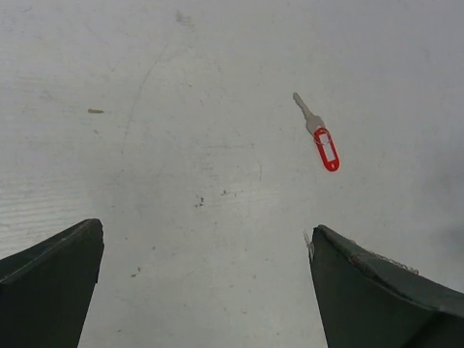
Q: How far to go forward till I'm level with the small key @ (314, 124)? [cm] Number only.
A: 23.1
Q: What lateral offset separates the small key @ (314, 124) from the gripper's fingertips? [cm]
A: 10.6 right
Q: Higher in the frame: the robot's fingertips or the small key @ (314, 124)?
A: the small key @ (314, 124)
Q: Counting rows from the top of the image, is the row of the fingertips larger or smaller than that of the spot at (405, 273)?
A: smaller
